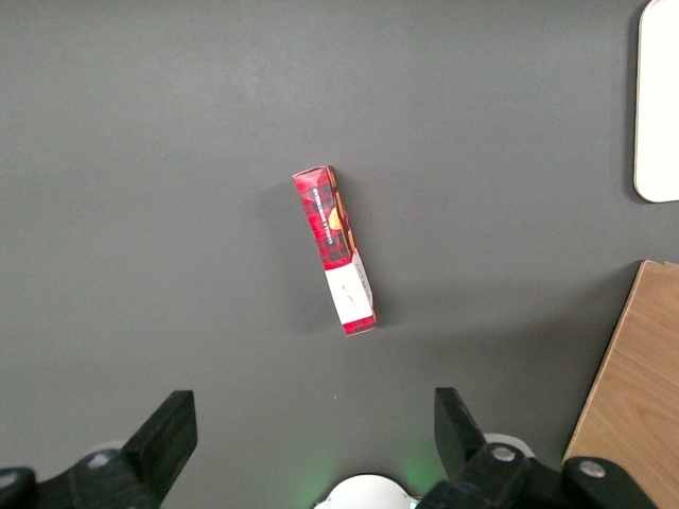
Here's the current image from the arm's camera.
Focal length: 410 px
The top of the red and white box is 111 mm above the table.
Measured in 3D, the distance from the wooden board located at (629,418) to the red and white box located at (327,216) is 461 mm.
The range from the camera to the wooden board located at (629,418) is 522 mm.
